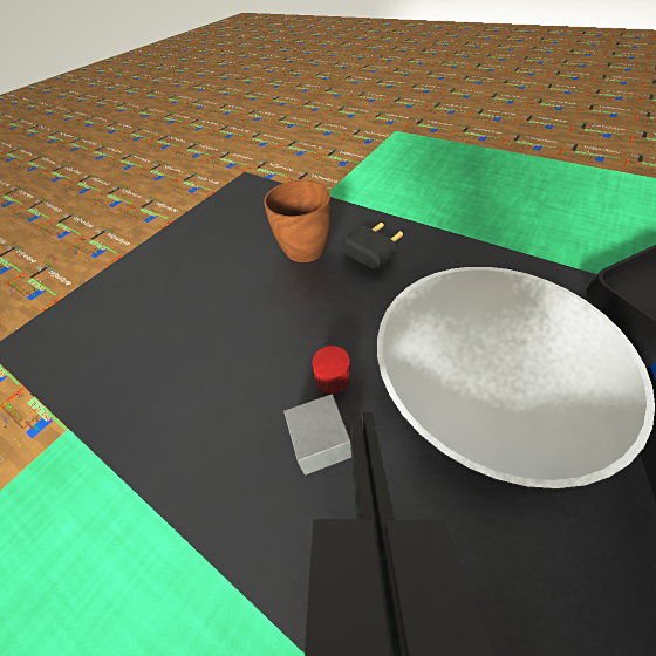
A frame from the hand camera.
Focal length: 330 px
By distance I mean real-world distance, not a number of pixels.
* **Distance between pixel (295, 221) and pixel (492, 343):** 14.7 cm
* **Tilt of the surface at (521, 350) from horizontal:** 0°
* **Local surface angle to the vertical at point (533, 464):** 45°
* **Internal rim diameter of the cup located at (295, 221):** 4.4 cm
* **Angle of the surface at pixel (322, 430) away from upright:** 90°
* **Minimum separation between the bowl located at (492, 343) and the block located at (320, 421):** 2.5 cm
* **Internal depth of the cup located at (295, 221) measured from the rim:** 4.4 cm
